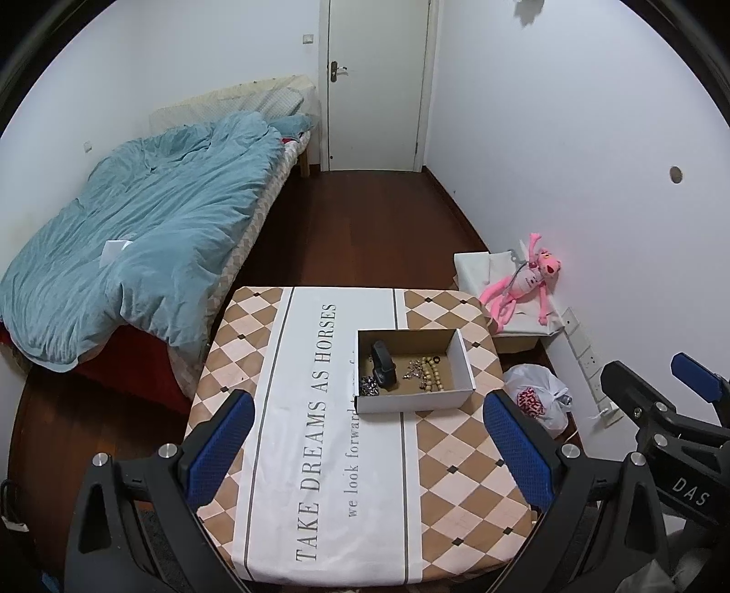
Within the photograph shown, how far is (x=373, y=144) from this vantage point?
2.161 m

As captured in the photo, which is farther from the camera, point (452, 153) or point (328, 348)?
point (452, 153)

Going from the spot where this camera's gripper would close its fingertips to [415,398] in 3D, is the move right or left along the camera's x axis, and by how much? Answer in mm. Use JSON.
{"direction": "right", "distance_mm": 71}

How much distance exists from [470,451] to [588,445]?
68.2 cm

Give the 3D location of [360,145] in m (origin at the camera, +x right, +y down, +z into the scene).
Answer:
(-0.059, -1.441, 2.153)

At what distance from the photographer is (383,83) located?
1729 millimetres

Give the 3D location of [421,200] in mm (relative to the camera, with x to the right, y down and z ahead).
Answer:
(407, -822, 1959)

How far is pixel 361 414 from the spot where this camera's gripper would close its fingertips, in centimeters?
32.5

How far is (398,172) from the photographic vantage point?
7.741 ft

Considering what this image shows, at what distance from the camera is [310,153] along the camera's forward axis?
7.121 ft

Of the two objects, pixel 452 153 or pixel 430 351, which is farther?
pixel 452 153

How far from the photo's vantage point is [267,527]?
0.289 metres

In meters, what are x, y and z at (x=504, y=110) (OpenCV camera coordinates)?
(0.663, -0.962, 0.977)

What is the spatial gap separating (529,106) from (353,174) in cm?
172.9

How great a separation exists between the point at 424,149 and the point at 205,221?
87.85 inches

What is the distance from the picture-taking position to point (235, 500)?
0.310 metres

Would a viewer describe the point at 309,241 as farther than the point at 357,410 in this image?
Yes

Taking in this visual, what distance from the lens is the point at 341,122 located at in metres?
1.979

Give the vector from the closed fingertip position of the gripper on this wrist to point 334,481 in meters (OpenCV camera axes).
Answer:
(-0.047, 0.214, 0.219)

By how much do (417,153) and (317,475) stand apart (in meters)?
2.571

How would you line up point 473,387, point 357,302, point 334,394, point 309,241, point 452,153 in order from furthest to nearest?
point 452,153 → point 309,241 → point 357,302 → point 334,394 → point 473,387

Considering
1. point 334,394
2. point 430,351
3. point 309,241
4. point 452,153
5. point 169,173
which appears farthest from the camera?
point 452,153

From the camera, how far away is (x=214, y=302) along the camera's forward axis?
1.996 feet

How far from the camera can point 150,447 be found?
0.703m

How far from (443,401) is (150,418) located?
3.462ft

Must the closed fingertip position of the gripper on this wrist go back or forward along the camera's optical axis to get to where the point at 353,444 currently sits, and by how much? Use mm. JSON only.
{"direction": "forward", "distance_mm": 262}

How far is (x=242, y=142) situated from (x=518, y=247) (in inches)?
56.33
